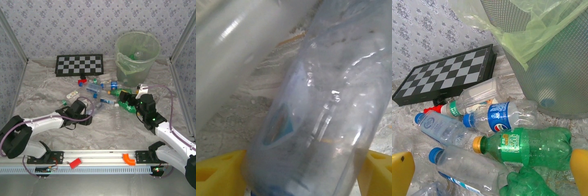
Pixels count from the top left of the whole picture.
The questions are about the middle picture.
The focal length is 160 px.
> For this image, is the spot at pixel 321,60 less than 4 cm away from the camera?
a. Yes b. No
b. No
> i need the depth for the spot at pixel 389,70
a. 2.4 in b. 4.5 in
b. 4.5 in
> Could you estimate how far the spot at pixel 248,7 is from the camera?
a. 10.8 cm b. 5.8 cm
a. 10.8 cm
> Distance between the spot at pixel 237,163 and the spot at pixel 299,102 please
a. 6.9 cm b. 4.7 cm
b. 4.7 cm
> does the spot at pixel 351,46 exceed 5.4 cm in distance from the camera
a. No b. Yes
b. Yes
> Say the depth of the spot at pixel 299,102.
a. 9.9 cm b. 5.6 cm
a. 9.9 cm
